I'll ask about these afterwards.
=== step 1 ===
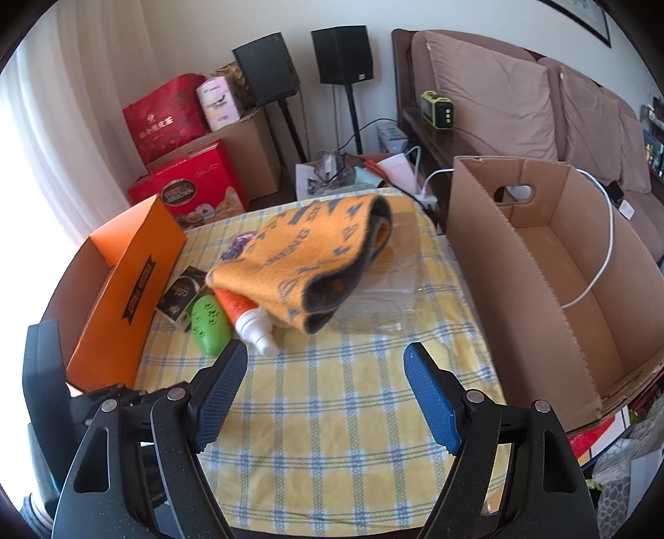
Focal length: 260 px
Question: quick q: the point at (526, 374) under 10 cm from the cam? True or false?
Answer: false

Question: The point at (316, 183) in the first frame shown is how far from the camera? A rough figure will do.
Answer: roughly 65 cm

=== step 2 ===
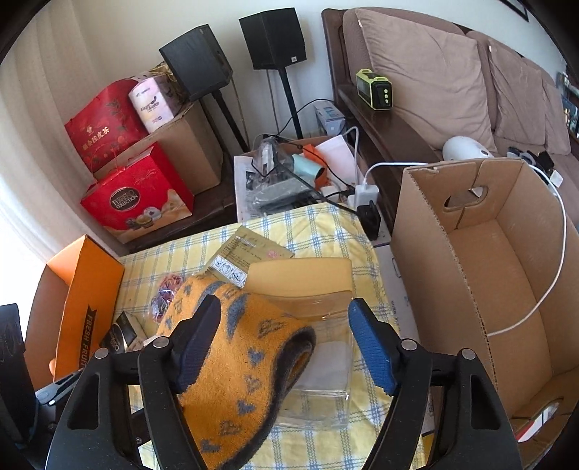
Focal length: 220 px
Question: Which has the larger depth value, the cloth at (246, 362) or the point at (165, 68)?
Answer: the point at (165, 68)

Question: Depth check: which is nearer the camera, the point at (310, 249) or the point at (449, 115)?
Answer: the point at (310, 249)

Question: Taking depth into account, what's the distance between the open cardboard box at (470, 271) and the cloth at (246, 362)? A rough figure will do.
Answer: roughly 34 cm

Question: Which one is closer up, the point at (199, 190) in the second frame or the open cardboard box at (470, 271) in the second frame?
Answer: the open cardboard box at (470, 271) in the second frame

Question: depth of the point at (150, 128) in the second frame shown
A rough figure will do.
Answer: roughly 52 cm

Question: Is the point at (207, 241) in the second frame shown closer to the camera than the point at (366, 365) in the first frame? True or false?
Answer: false

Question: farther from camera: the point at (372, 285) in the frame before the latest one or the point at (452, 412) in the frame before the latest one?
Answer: the point at (372, 285) in the frame before the latest one

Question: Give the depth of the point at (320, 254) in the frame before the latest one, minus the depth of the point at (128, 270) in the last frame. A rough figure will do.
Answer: -13 cm

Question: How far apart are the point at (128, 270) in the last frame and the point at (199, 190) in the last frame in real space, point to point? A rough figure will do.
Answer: roughly 44 cm

